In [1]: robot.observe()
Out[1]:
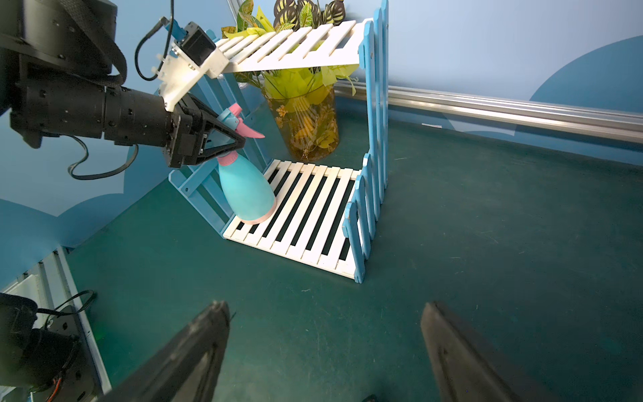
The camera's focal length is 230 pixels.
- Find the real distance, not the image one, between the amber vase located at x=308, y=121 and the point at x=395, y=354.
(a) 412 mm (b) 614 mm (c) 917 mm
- (a) 412 mm
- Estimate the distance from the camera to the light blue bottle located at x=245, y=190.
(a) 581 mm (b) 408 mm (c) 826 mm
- (b) 408 mm
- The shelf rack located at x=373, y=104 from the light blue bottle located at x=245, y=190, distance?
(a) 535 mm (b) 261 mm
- (b) 261 mm
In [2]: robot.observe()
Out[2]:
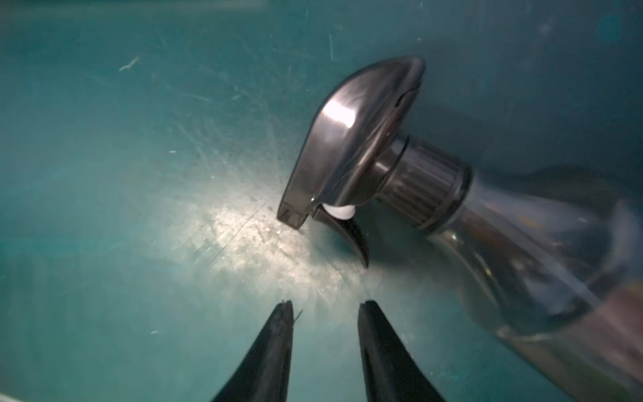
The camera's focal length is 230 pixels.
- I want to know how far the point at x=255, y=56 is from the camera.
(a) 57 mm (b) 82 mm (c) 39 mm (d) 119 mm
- (d) 119 mm
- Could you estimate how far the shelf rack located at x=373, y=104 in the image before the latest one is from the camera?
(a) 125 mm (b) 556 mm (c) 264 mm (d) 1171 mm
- (c) 264 mm
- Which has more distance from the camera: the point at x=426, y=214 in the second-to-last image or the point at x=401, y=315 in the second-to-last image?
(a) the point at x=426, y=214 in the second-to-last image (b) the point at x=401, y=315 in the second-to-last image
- (a) the point at x=426, y=214 in the second-to-last image
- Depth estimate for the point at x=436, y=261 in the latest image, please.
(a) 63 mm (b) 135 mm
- (b) 135 mm
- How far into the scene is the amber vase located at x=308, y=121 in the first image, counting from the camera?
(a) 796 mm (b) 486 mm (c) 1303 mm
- (b) 486 mm
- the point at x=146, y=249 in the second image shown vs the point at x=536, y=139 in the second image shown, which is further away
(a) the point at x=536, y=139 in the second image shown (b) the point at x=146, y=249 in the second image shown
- (b) the point at x=146, y=249 in the second image shown
